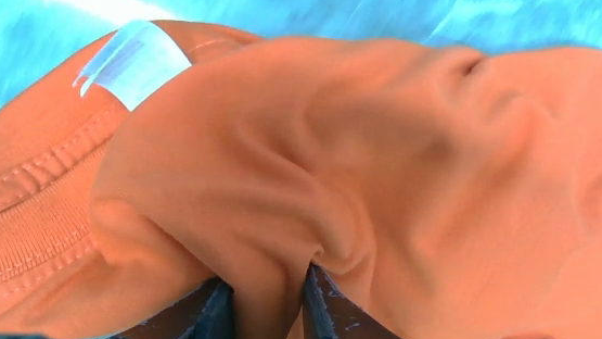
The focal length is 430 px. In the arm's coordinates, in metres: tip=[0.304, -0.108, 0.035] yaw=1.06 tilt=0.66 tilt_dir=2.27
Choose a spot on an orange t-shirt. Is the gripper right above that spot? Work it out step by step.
Orange t-shirt: pixel (457, 181)
Where the gripper would land: (273, 267)
Offset right in the picture ≈ 0.074 m
Offset up in the picture ≈ 0.027 m
Picture right, in the arm's axes = (cos(yaw), sin(yaw)) = (cos(1.06), sin(1.06)) = (0.489, 0.872)
Picture up, in the arm's axes = (-sin(yaw), cos(yaw)) = (-0.872, 0.489)
Move = offset right * picture right + offset up * picture up = 0.074 * (0.489, 0.872) + 0.027 * (-0.872, 0.489) = (0.013, 0.078) m
Goal = tip + move = (0.304, -0.108) + (0.013, 0.078) = (0.317, -0.030) m
Distance to move = sqrt(0.013^2 + 0.078^2) = 0.079 m
Lined up (within 0.02 m)? 0.079 >= 0.02, so no
